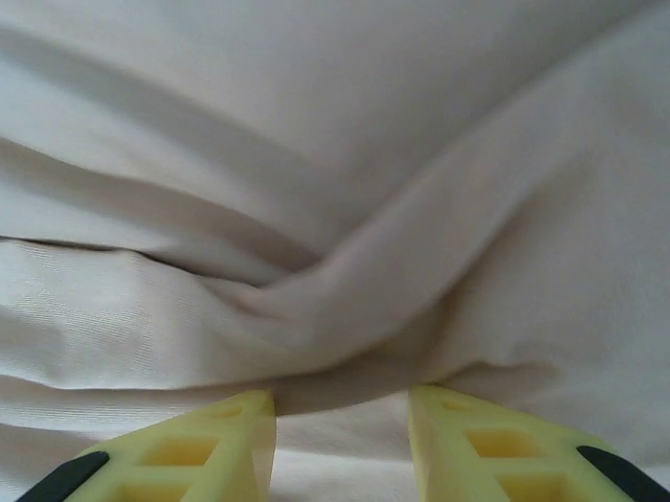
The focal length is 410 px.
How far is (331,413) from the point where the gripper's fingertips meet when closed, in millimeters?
9

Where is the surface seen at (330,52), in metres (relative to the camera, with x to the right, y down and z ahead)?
(-0.001, -0.040, 0.081)

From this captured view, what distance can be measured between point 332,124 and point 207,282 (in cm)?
4.6

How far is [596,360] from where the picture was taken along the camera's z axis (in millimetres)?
85

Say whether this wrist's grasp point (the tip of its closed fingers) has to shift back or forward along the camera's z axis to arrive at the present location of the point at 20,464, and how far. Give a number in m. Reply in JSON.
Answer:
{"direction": "forward", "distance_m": 0.022}

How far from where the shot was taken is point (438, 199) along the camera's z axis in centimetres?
8.4

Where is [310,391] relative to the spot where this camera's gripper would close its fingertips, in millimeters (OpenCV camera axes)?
(-7, -2, 4)

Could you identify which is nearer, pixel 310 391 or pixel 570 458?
pixel 570 458

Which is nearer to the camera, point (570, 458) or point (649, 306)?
point (570, 458)

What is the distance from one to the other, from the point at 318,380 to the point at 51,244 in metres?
0.074

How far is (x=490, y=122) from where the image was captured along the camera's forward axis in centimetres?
7.9

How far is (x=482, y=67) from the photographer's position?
77 millimetres

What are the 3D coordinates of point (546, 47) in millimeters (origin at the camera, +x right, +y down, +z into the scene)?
(39, -37, 74)

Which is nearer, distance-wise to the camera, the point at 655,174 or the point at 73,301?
the point at 655,174

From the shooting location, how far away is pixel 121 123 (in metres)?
0.093

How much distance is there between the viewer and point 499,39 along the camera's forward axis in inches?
2.96

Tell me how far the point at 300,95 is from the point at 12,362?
9.2 cm

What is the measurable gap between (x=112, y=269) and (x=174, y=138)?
0.034 m

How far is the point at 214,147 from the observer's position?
0.091 m

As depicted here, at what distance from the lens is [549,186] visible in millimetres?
80

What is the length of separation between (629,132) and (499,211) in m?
0.027

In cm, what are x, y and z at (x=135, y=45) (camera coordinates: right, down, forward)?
(-4.3, -4.5, 8.8)

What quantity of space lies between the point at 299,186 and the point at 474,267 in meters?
0.042

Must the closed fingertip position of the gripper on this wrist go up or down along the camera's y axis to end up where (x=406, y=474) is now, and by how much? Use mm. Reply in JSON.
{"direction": "down", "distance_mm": 22}

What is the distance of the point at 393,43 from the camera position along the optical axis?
0.079 metres
